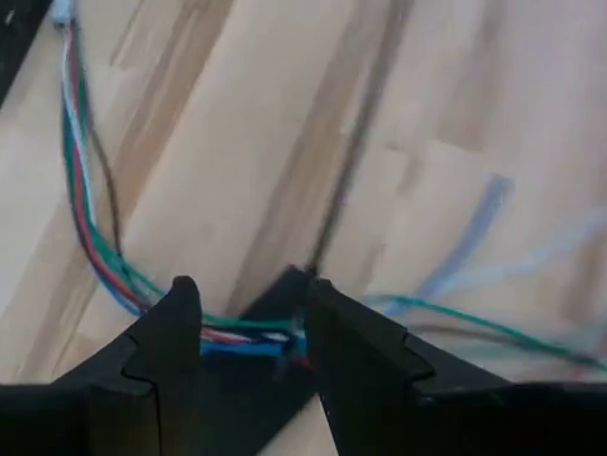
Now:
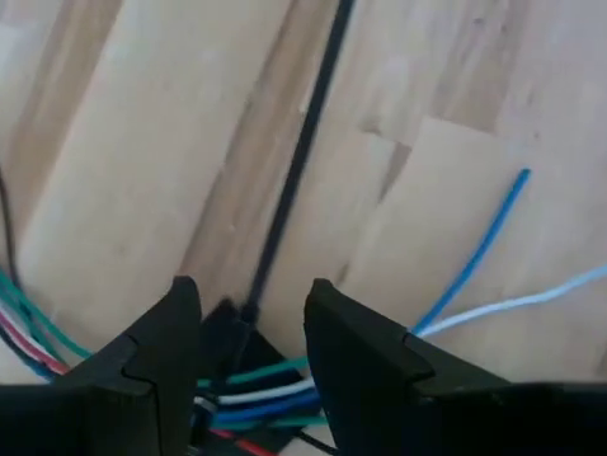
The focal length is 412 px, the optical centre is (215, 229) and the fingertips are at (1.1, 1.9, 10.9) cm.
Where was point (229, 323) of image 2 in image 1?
[295, 280]
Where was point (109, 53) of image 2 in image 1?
[199, 89]
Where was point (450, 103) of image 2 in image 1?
[449, 132]
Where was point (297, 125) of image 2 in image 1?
[342, 142]
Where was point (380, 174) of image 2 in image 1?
[401, 178]
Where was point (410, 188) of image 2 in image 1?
[424, 188]
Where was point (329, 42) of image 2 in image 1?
[369, 87]
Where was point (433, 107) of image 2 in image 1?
[437, 134]
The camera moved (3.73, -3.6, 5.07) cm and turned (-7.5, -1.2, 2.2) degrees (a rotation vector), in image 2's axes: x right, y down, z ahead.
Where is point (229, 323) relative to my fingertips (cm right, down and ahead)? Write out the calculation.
In image 1: (295, 280)
Lens distortion: small
Without the rotation = (295, 280) rotated by (7.5, 1.2, -2.2) degrees = (304, 223)
Disparity in y = 223 − 323 = -100 px
Pixels from centre = 223 − 229 = -6 px
Depth = (focal length × move down − pixels from centre × move ahead) / disparity = (412 × (-3.6) − (-6) × 5.07) / (-100) = (-1483.2 − (-30.42)) / (-100) = -1452.78 / (-100) = 14.5 cm
Right of the camera = (x − centre x) × depth / focal length = (229 − 215) × 14.5 / 412 = 0.5 cm
Down from the camera = (y − centre y) × depth / focal length = (323 − 229) × 14.5 / 412 = 3.3 cm
Offset = (right, down, depth) − fingertips = (0.5, 3.3, 14.5) − (1.1, 1.9, 10.9) = (-0.6, 1.4, 3.6) cm
Between the fingers? no
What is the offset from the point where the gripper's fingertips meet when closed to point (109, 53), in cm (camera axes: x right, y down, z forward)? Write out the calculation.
In image 1: (199, 89)
Lens distortion: small
Without the rotation = (199, 89) rotated by (7.5, 1.2, -2.2) degrees = (200, 26)
Disparity in x = 200 − 109 = 91 px
Pixels from centre = 200 − 215 = -15 px
Depth = (focal length × move right − pixels from centre × move ahead) / disparity = (412 × 3.73 − (-15) × 5.07) / 91 = (1536.76 − (-76.05)) / 91 = 1612.81 / 91 = 17.7 cm
Right of the camera = (x − centre x) × depth / focal length = (109 − 215) × 17.7 / 412 = -4.6 cm
Down from the camera = (y − centre y) × depth / focal length = (53 − 229) × 17.7 / 412 = -7.6 cm
Offset = (right, down, depth) − fingertips = (-4.6, -7.6, 17.7) − (1.1, 1.9, 10.9) = (-5.7, -9.5, 6.8) cm
Between the fingers? no
